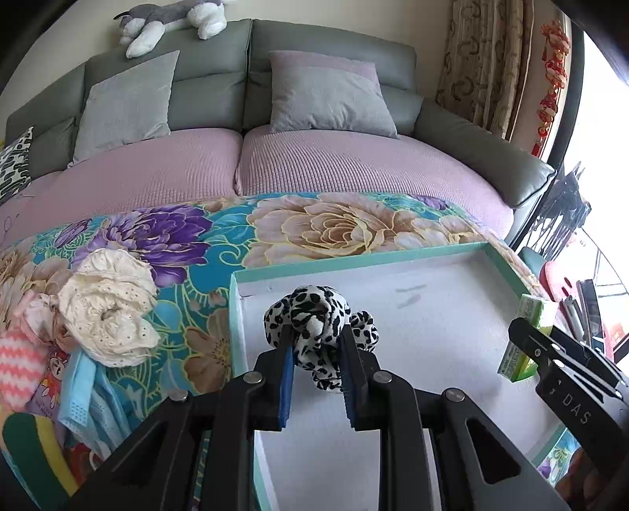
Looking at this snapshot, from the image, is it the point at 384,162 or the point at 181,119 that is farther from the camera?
the point at 181,119

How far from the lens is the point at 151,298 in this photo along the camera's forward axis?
0.160m

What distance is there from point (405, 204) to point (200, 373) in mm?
352

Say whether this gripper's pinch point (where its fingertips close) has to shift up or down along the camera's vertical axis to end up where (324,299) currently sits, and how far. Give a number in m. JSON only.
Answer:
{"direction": "up", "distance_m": 0.021}

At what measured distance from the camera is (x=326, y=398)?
0.482 feet

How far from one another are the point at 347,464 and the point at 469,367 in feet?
0.421

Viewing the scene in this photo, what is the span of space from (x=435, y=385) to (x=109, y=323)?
23.8cm

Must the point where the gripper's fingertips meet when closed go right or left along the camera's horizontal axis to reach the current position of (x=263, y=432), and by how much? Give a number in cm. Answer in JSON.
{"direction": "left", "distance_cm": 3.2}

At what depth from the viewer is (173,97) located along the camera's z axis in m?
0.566

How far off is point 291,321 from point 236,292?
7.3 cm

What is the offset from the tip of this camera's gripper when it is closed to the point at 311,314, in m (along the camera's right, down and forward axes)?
(0.000, -0.014, -0.016)

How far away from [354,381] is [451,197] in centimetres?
52.5

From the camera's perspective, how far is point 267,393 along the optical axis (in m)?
0.074

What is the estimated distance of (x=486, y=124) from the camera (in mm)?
759

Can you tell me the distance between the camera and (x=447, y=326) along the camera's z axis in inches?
7.50

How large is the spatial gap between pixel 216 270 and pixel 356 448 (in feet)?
0.626

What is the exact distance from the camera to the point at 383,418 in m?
0.065

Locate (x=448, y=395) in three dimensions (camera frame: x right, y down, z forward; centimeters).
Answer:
(4.6, 4.3, 6.5)

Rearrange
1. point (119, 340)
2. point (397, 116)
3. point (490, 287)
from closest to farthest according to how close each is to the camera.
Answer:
point (119, 340)
point (490, 287)
point (397, 116)

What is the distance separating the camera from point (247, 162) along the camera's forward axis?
1.569ft

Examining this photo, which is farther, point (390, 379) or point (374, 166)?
point (374, 166)

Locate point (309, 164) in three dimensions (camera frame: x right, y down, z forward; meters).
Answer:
(-0.007, -0.203, 0.431)

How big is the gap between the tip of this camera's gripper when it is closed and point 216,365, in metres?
0.082

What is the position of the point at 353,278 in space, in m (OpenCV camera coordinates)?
(0.035, 0.007, 0.211)

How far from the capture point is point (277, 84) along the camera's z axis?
580mm

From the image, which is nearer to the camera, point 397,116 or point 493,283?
point 493,283

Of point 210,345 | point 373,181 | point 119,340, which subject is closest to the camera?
point 119,340
